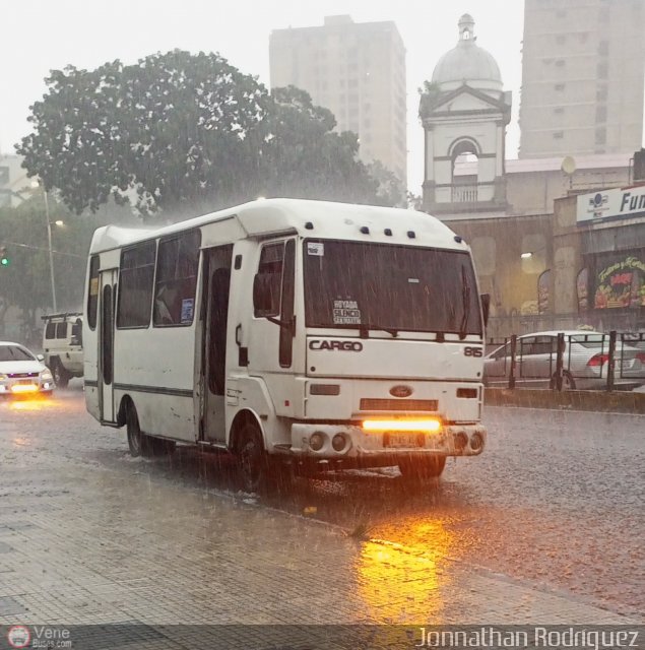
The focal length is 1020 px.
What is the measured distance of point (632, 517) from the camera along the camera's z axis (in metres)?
8.90

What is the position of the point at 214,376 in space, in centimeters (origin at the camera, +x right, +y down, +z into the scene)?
(-117, 56, 1114)

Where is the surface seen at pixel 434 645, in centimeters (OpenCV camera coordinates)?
(56, 160, 511)

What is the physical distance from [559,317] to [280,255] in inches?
1263

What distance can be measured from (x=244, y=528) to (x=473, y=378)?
3.10 m

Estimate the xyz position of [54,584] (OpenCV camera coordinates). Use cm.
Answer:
(-166, 160, 633)

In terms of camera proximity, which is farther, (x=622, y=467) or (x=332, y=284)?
(x=622, y=467)

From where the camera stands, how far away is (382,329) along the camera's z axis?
9.69 m

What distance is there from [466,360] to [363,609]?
4764 millimetres

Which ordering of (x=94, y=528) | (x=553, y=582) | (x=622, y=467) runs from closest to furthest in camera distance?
(x=553, y=582) < (x=94, y=528) < (x=622, y=467)

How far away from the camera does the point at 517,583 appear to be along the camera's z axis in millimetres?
6355

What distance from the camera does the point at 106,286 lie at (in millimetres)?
14906

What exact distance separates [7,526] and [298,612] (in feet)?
11.7

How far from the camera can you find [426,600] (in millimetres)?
5871

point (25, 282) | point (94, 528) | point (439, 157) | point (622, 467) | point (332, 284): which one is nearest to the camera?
point (94, 528)

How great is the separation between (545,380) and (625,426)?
19.0 ft

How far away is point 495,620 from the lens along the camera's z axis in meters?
5.48

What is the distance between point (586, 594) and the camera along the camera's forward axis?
243 inches

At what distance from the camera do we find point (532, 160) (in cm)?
6938

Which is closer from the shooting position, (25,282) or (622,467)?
(622,467)

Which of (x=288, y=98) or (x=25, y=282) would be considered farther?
(x=25, y=282)

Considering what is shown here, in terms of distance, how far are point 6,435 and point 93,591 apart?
11050 millimetres

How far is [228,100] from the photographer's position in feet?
161
